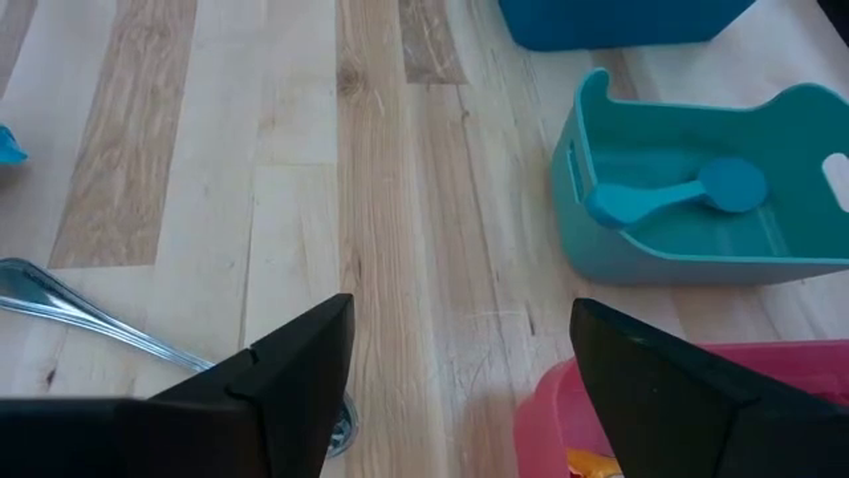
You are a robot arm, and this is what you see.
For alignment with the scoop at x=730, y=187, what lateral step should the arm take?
0.169 m right to line up with the scoop at x=730, y=187.

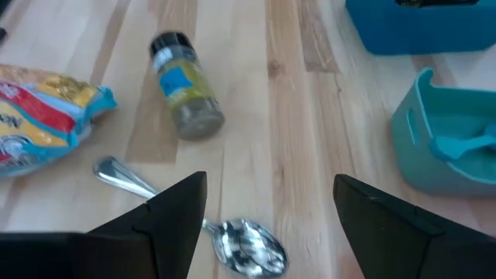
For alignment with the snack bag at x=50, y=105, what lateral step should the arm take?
0.168 m left to line up with the snack bag at x=50, y=105.

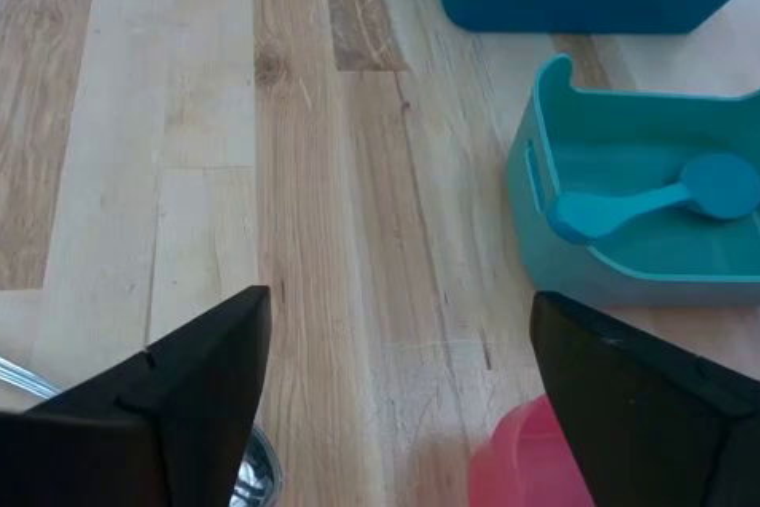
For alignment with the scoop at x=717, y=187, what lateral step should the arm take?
0.169 m right to line up with the scoop at x=717, y=187.

